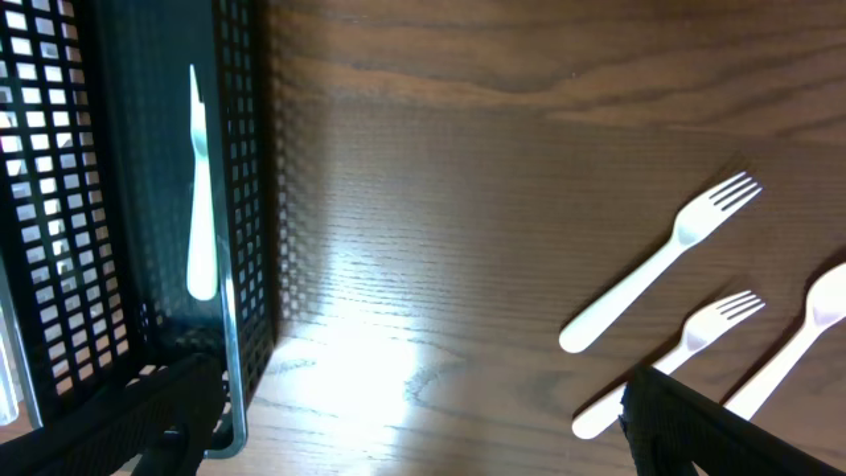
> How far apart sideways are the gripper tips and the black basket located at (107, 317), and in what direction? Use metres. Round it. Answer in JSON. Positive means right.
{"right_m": -0.21}
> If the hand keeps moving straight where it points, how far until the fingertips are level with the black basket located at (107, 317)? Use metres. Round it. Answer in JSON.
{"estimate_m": 0.17}
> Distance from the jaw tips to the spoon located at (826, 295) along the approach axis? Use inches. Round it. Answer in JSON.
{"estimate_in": 7}
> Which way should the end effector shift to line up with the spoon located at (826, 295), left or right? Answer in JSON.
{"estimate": "right"}
